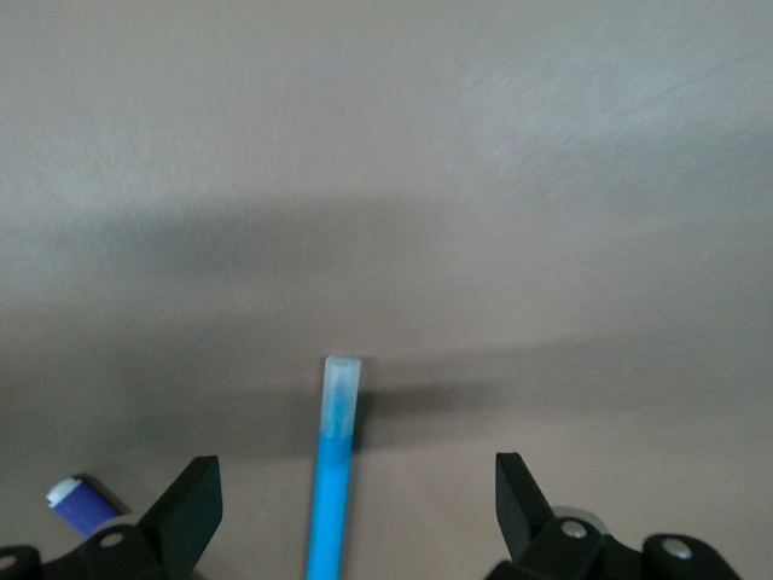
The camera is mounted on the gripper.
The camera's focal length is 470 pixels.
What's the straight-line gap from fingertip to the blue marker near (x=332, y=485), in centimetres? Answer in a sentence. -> The distance from the fingertips to the blue marker near (x=332, y=485) is 6.2 centimetres.
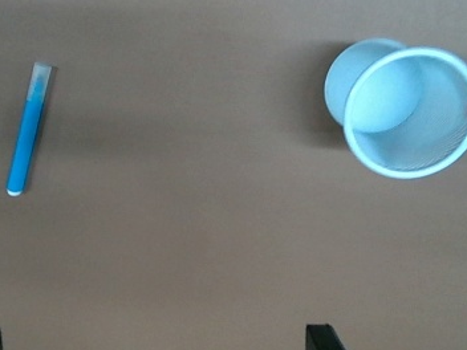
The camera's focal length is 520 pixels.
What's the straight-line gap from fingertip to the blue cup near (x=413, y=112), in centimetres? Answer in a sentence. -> The distance from the fingertips to the blue cup near (x=413, y=112) is 33.6 centimetres.
